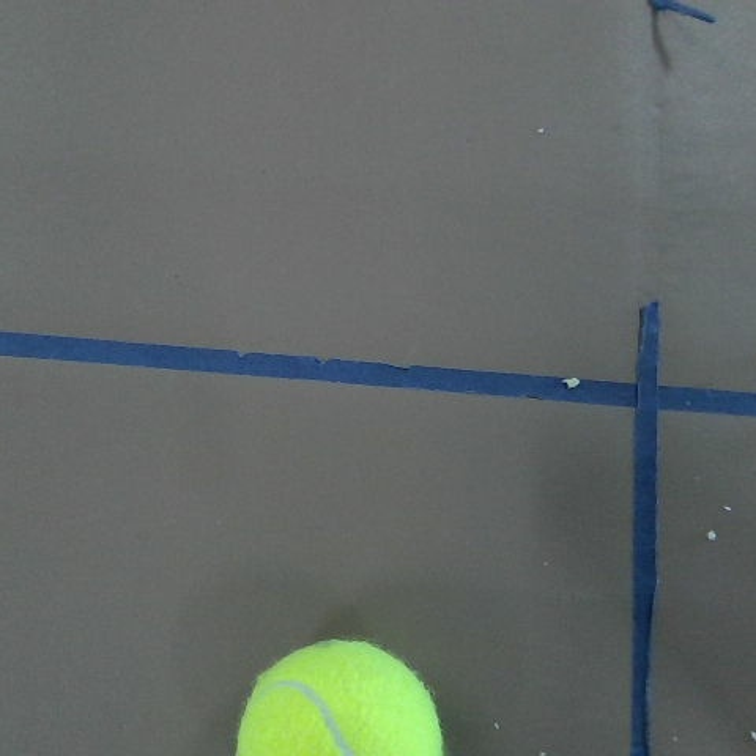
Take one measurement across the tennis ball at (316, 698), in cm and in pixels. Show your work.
Real size ≈ 6.2 cm
Edges: (249, 698), (430, 698)
Size in pixels = 430 - 249 = 181 px
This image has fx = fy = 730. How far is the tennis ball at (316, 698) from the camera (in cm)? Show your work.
Distance from the camera = focal length · real size / size in pixels = 730 · 6.2 / 181 = 25.0 cm
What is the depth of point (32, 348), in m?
0.30
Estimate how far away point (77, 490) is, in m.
0.29
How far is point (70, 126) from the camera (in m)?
0.31
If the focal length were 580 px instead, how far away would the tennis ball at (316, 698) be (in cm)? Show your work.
Distance from the camera = focal length · real size / size in pixels = 580 · 6.2 / 181 = 19.9 cm
